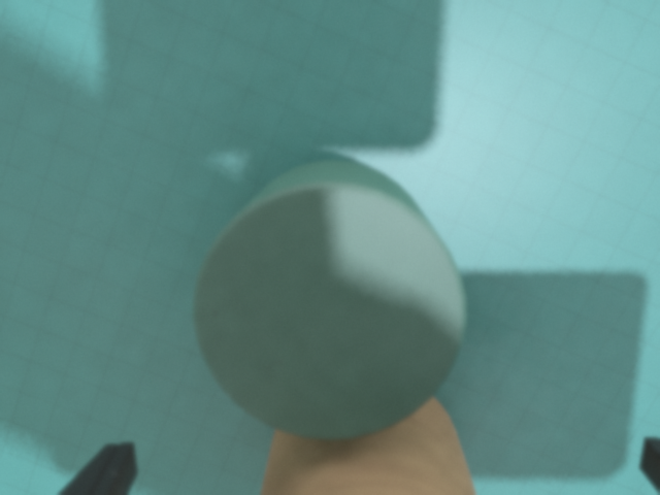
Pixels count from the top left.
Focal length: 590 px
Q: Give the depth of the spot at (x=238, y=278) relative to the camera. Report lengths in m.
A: About 0.09 m.
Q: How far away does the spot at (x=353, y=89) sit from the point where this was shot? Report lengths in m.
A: About 0.12 m.
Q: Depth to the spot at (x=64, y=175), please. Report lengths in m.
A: About 0.12 m.
